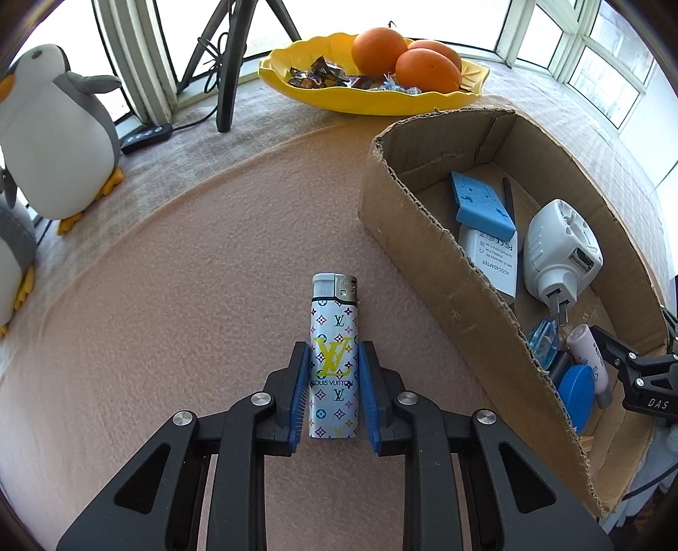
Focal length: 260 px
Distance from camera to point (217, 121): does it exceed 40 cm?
No
